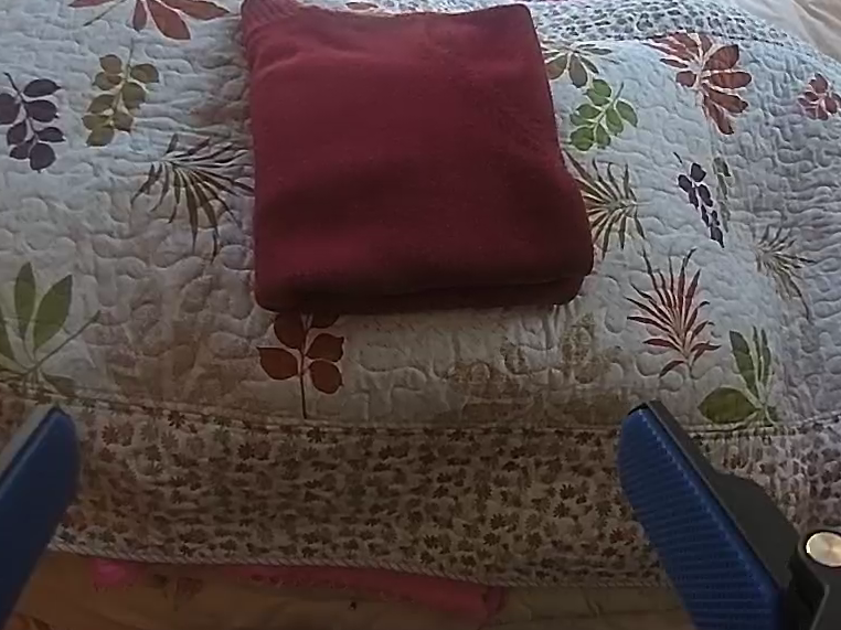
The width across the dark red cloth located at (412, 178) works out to 0.222 meters.
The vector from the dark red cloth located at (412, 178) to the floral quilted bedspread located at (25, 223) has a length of 0.287 meters.
